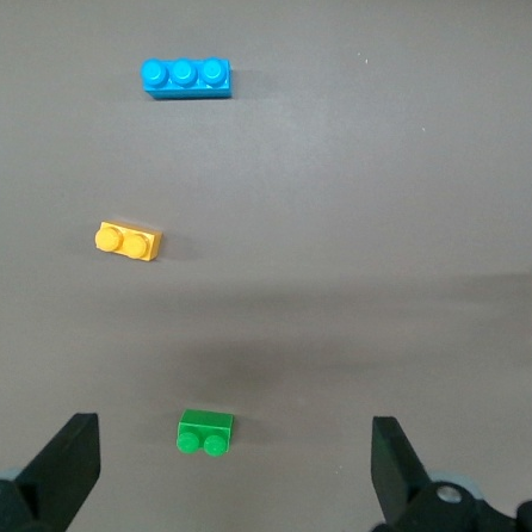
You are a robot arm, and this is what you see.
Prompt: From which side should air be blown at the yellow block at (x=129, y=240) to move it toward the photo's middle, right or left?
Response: left

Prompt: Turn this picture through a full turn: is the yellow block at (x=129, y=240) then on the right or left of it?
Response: left

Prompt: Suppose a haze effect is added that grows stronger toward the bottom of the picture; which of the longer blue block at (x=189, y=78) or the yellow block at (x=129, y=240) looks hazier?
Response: the yellow block

